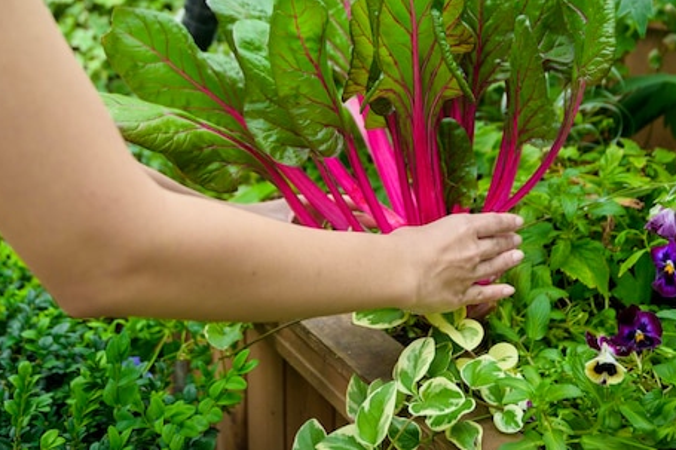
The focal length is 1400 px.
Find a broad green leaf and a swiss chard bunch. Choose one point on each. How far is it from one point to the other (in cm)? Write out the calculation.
Broad green leaf: pixel (416, 24), depth ≈ 111.6 cm
Swiss chard bunch: pixel (381, 67), depth ≈ 113.9 cm
Difference in the image plane ≈ 4.3 cm
Depth difference = 113.9 - 111.6 = 2.3 cm
Total distance = √(difference in the image plane² + depth difference²) = √(4.3² + 2.3²) = 4.9 cm
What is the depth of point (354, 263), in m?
0.983
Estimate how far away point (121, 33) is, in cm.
122.5
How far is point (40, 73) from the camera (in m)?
0.857
